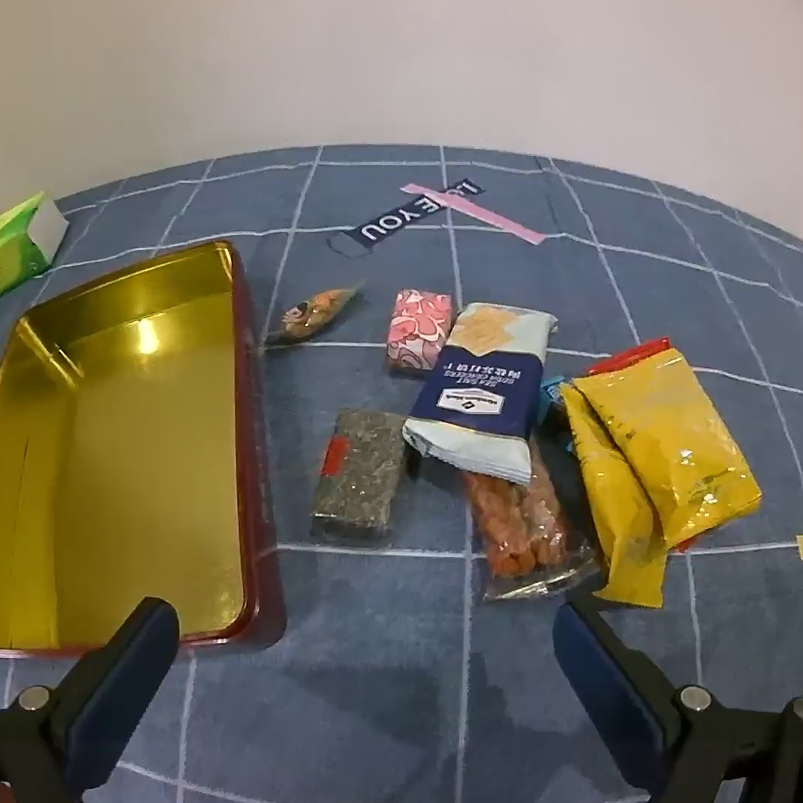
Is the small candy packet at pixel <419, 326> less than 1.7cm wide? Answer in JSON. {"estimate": false}
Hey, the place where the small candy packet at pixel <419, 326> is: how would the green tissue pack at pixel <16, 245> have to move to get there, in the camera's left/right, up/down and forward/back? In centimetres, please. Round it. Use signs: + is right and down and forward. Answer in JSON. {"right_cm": 37, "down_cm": 14, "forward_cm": -7}
